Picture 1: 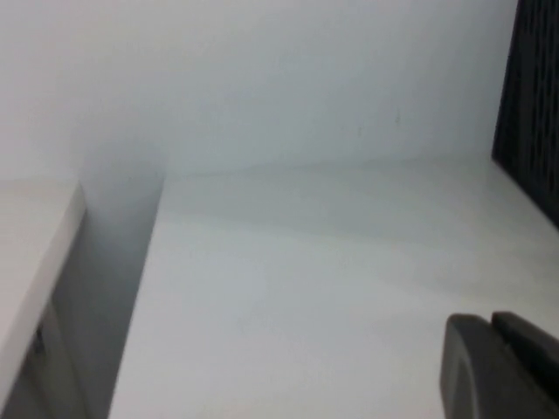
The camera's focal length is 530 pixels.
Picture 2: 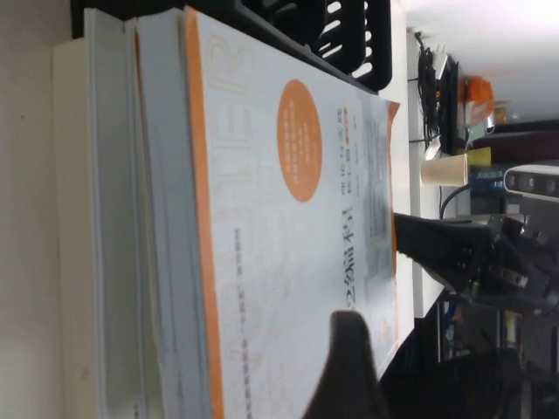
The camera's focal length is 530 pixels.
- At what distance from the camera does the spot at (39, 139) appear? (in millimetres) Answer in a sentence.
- The camera is separated from the spot at (39, 139) by 254 mm.
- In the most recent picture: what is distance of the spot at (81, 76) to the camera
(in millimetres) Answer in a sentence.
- In camera coordinates, the spot at (81, 76) has a depth of 250 mm.
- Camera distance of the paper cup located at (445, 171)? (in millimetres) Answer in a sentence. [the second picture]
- The z-distance from the camera to the paper cup located at (445, 171) is 1206 mm.
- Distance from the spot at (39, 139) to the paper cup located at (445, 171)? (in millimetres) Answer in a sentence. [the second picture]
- The segment joining the paper cup located at (445, 171) and the spot at (39, 139) has a length of 1076 mm.
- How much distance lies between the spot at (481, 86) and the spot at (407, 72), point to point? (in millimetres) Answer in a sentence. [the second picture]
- Going straight from the spot at (481, 86) to the spot at (407, 72) covers 669 mm.
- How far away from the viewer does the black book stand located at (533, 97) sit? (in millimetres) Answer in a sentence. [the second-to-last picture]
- Relative to the camera, the black book stand located at (533, 97) sits at a depth of 537 mm.
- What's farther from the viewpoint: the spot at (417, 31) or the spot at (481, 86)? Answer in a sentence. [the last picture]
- Depth comparison of the spot at (417, 31) and the spot at (481, 86): the farther is the spot at (481, 86).
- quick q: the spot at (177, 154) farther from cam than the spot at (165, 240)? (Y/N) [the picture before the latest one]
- Y
